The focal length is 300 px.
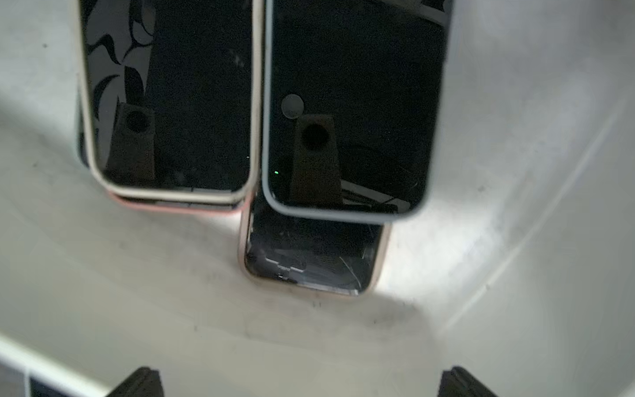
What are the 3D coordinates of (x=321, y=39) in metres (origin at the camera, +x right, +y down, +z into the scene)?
(0.001, -0.060, 0.124)

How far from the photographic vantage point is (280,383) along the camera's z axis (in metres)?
0.14

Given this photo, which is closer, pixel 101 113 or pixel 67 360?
pixel 67 360

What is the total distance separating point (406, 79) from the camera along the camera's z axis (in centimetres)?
12.7

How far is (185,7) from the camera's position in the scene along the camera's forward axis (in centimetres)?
11.9

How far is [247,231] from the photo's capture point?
0.516 ft

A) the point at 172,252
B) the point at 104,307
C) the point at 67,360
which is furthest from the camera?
the point at 172,252

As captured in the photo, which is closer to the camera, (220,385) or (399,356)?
(220,385)

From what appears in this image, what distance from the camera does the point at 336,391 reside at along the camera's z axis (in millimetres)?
144

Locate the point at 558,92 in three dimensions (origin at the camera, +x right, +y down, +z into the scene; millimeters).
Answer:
(112, -46, 142)

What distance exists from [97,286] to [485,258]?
0.635ft

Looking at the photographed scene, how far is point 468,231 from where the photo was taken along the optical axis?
0.520 ft

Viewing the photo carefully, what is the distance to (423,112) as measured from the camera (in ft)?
0.43

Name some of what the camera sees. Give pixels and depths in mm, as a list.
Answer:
- phones (352, 81): 127 mm

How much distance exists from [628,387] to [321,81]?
16.0 cm

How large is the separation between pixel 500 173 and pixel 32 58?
243mm

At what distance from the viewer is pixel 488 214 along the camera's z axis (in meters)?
0.16

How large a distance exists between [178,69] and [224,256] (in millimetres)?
91
